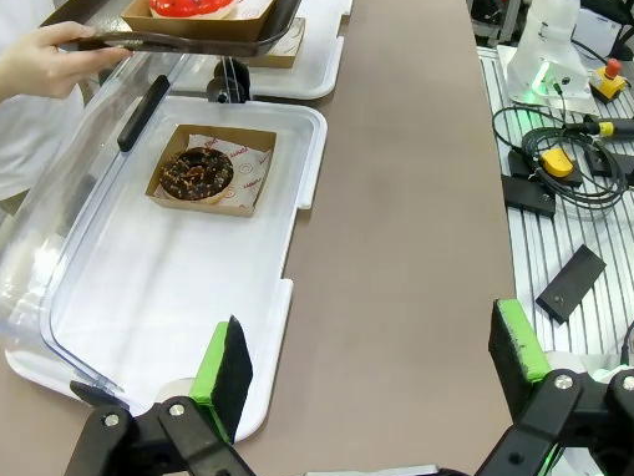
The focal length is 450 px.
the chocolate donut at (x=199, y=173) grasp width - 9.1 centimeters
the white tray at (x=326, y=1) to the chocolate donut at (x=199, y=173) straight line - 53.6 centimeters
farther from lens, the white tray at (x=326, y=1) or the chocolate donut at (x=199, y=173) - The white tray
